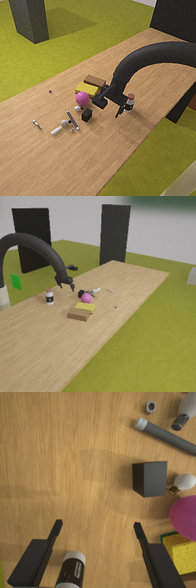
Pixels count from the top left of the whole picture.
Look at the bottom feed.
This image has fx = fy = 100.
How far must the fingertips go to be at the block near column 150, row 478? roughly 8.3 cm
Work out how far the gripper fingertips are from the nut near column 153, row 406. roughly 17.0 cm
Is the marker near column 165, row 436 at a distance of less than 20 cm from the tips of the gripper fingers? Answer yes or no. yes
What's the spacing between the jaw tips and the bulb near column 182, row 483? roughly 13.4 cm
